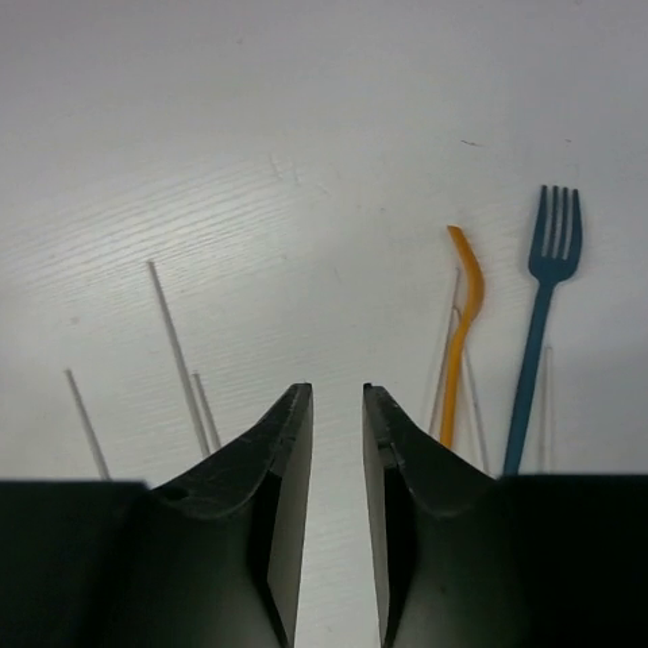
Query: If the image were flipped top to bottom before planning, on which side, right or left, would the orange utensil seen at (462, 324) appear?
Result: right
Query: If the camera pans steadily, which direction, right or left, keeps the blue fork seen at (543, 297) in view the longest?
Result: right
